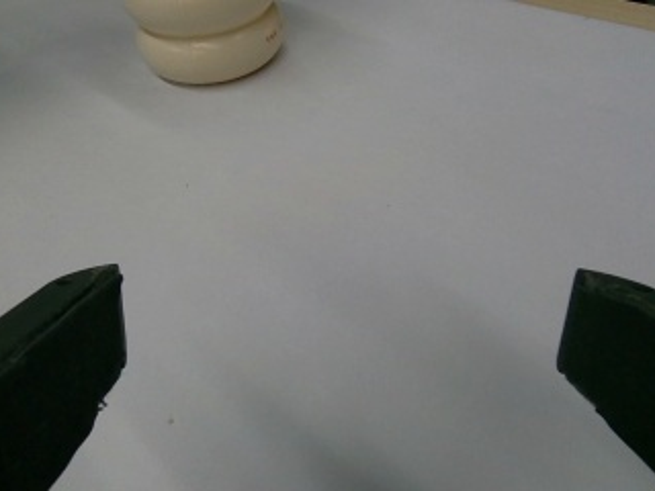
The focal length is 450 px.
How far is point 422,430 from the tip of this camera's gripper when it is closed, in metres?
0.076

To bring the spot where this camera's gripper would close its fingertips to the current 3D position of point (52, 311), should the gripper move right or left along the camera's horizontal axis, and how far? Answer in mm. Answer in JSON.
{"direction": "left", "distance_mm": 45}

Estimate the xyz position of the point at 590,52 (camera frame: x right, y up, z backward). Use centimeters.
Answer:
(17.2, 12.7, -30.3)

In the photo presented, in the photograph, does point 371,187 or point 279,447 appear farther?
point 371,187

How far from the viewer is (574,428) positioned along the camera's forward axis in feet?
0.498

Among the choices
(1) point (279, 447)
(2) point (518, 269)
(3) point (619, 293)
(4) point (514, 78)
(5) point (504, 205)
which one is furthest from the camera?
(4) point (514, 78)

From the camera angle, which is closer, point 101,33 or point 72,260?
point 72,260

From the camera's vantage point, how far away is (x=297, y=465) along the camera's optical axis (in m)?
0.147

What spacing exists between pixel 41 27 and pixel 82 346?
43.1 cm

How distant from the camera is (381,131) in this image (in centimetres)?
25.7

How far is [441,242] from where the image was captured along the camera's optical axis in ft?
0.670

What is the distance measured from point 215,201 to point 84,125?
0.404 ft

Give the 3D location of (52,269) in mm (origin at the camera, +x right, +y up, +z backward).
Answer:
(-132, -11, -203)

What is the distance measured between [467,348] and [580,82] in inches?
7.98

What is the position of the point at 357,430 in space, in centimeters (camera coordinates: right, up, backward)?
(1.0, -6.4, -15.3)

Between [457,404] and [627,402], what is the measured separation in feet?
0.291

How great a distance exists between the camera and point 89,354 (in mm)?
74

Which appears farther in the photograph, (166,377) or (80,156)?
(80,156)

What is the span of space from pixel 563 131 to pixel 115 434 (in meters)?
0.259

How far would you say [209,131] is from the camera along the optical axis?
26.4 cm

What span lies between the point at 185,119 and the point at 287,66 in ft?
0.279

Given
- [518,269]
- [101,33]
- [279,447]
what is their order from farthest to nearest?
[101,33] > [518,269] > [279,447]

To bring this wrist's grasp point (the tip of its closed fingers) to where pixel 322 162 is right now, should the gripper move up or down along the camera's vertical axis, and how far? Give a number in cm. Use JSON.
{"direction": "up", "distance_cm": 5.2}

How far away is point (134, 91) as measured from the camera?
0.298 m

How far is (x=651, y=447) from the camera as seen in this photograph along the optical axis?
7.1cm

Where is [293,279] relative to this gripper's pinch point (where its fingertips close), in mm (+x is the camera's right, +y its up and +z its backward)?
(-16, -8, -82)

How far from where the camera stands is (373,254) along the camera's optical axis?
0.201 m
